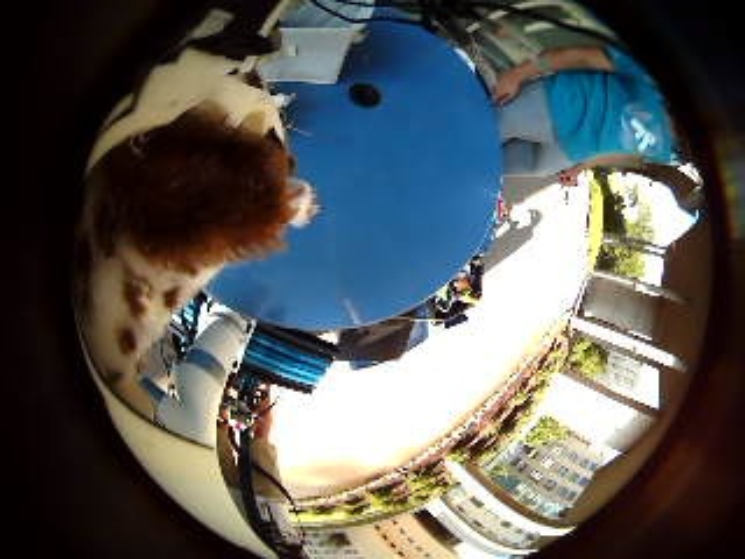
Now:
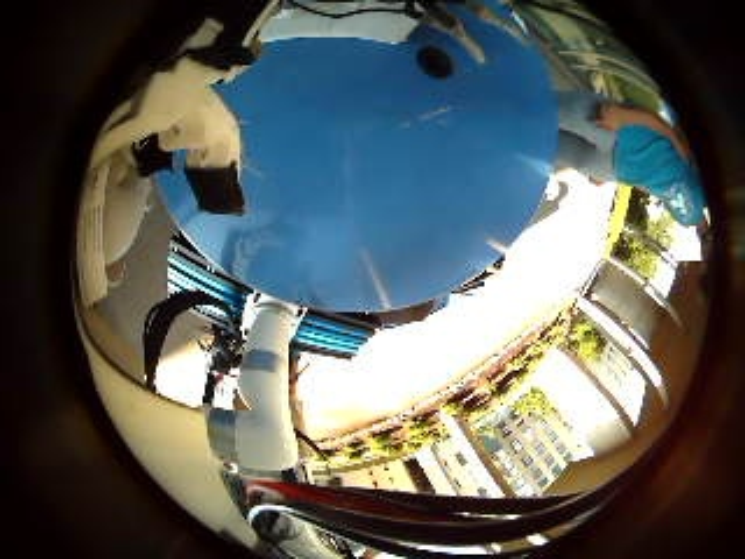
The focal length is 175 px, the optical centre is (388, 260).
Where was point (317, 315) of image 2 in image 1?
[272, 336]
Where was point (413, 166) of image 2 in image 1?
[346, 180]
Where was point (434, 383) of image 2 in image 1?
[432, 431]
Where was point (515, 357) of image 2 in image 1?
[517, 392]
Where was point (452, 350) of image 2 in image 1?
[447, 396]
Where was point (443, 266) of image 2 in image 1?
[393, 280]
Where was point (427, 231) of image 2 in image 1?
[367, 241]
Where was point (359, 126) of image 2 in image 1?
[299, 150]
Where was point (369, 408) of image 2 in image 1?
[362, 461]
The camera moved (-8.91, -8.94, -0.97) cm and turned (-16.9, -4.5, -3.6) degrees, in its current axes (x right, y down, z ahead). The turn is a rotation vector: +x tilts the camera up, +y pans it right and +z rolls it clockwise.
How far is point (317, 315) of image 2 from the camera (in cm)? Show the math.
In image 1: (272, 336)
Lens distortion: too large to triangulate
Depth ≈ 41.2 cm
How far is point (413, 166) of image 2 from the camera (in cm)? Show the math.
In image 1: (346, 180)
Lens distortion: too large to triangulate
Depth ≈ 28.1 cm
